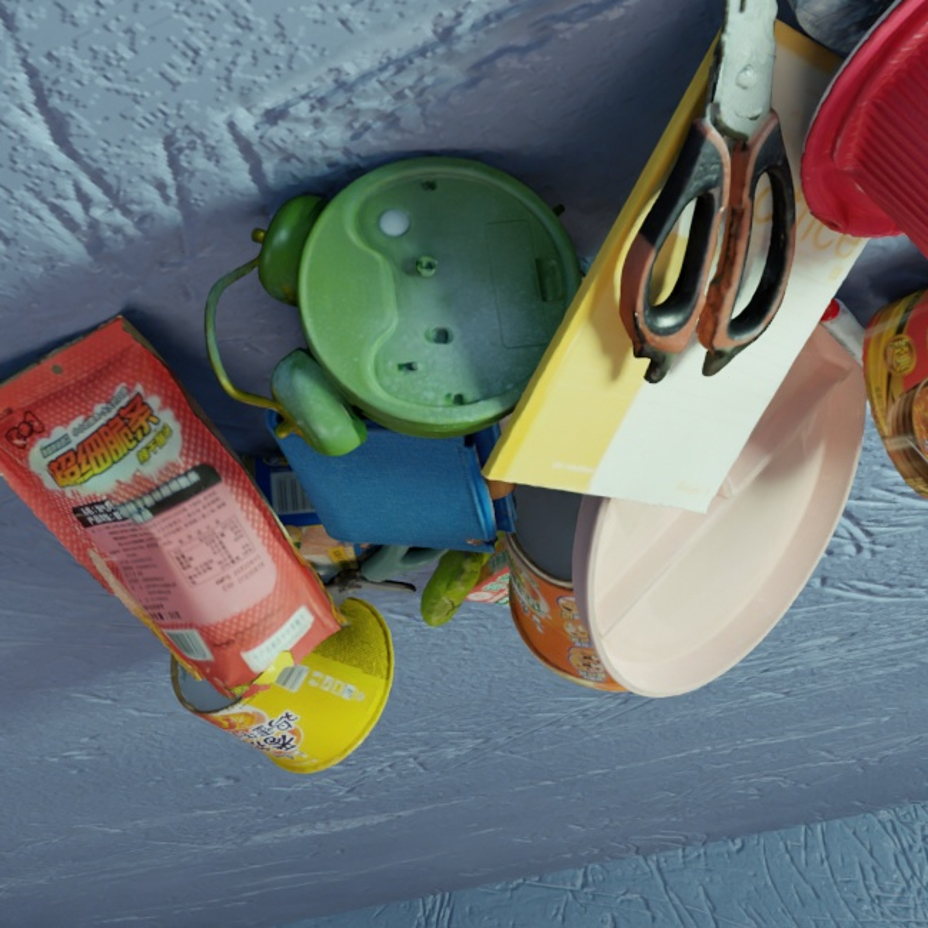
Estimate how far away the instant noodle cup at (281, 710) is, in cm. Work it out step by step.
Edges: (182, 706), (391, 635)
Real size: about 16.1 cm
Apparent size = sqrt((391 - 182)^2 + (706 - 635)^2) = 221 px
Focal length: about 1310 px
Distance = focal length * real size / apparent size = 1310 * 16.1 / 221 = 95.4 cm
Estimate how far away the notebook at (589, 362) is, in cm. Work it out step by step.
Edges: (835, 60), (595, 497)
Real size: about 20.6 cm
Apparent size = sqrt((835 - 595)^2 + (497 - 60)^2) = 499 px
Distance = focal length * real size / apparent size = 1310 * 20.6 / 499 = 54.1 cm
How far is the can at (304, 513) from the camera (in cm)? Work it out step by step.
Edges: (242, 455), (354, 567)
Real size: about 9.7 cm
Apparent size = sqrt((354 - 242)^2 + (567 - 455)^2) = 158 px
Distance = focal length * real size / apparent size = 1310 * 9.7 / 158 = 80.4 cm
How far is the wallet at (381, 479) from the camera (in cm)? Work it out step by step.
Edges: (278, 440), (493, 446)
Real size: about 10.5 cm
Apparent size = sqrt((493 - 278)^2 + (446 - 440)^2) = 215 px
Distance = focal length * real size / apparent size = 1310 * 10.5 / 215 = 64.0 cm
